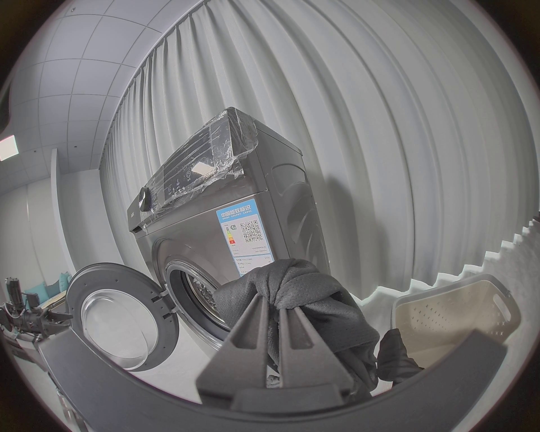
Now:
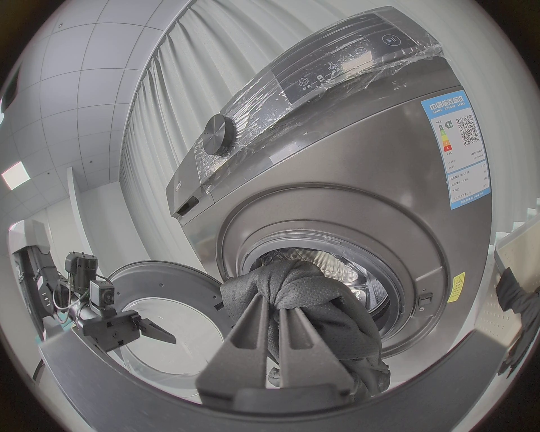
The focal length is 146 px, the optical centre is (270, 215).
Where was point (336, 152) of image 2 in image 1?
[185, 230]
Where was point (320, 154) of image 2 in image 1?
[180, 229]
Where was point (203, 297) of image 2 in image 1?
[144, 291]
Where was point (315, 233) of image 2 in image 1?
[190, 266]
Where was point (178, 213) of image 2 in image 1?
[133, 230]
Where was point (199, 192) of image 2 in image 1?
[141, 225]
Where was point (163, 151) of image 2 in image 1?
[141, 155]
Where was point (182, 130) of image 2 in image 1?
[158, 142]
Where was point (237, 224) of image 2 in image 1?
[161, 249]
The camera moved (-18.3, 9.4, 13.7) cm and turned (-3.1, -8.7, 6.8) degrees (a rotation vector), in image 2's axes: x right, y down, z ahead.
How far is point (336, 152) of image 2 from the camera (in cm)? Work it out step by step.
Match in image 1: (185, 230)
Lens distortion: too large to triangulate
Estimated depth ≈ 13.4 cm
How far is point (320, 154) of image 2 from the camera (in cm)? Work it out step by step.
Match in image 1: (180, 229)
Lens distortion: too large to triangulate
Estimated depth ≈ 14.3 cm
